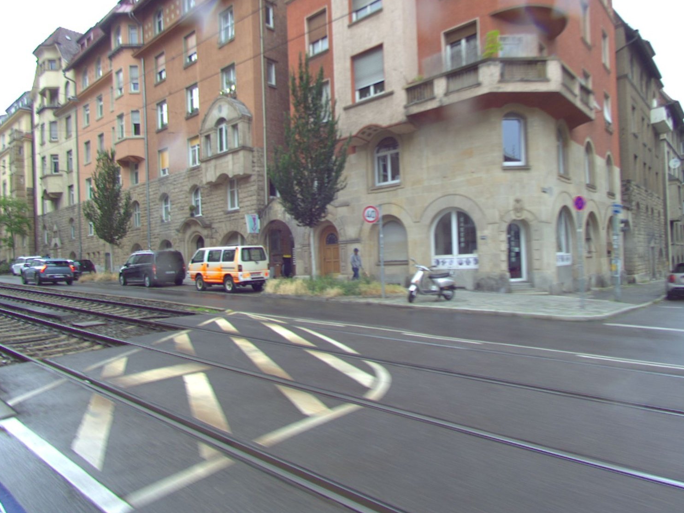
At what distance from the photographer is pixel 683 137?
168 ft

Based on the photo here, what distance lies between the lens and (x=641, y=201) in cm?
3188

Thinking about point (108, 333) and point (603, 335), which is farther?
point (108, 333)

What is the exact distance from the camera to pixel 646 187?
33284 millimetres

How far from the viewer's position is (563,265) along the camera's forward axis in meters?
19.0

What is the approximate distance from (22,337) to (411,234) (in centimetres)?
1334

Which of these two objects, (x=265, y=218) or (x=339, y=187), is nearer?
(x=339, y=187)

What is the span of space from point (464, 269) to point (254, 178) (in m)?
13.5

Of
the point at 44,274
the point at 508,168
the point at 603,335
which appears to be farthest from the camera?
the point at 44,274

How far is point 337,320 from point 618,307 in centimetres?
742

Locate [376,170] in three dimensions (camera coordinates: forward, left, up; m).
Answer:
(20.37, -1.52, 3.70)

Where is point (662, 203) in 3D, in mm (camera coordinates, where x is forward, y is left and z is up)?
(38904, -27509, 4443)

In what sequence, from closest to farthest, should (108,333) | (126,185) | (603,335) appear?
(603,335) < (108,333) < (126,185)

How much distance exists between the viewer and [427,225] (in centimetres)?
1832

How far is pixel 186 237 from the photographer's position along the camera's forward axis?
30.7m

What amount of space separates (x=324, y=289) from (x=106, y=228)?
68.9 feet

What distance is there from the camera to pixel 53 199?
48520mm

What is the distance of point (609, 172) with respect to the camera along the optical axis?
83.8 feet

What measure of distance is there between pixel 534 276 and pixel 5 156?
68.9 m

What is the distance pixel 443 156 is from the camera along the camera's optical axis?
1772cm

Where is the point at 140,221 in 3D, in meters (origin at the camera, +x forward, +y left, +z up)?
(35.14, 15.28, 2.61)

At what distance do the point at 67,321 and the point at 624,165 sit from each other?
31376mm

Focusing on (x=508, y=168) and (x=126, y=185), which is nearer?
(x=508, y=168)
